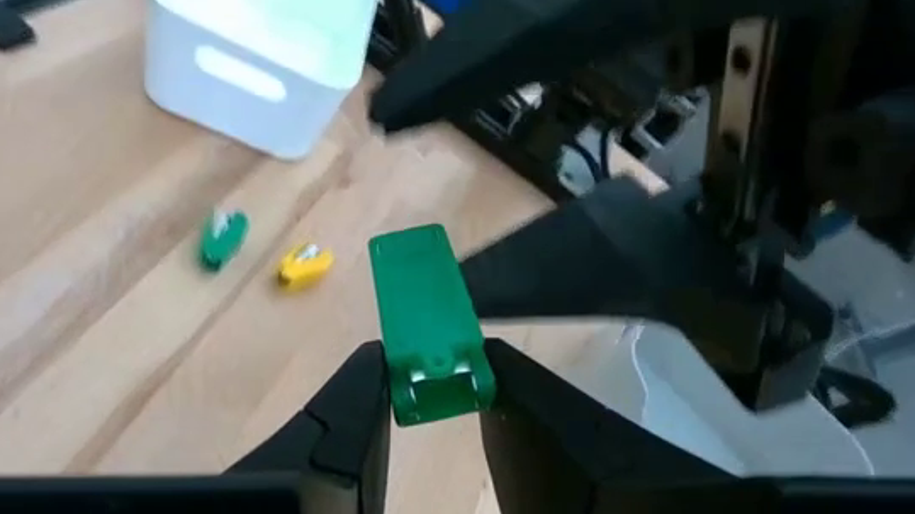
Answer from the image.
Input: How far does the camera sit from the small green stapler? [centimetres] Just the number.
Output: 9.4
Input: Let's figure out how wide the small green stapler is. [centimetres] Just the number.
Output: 1.6
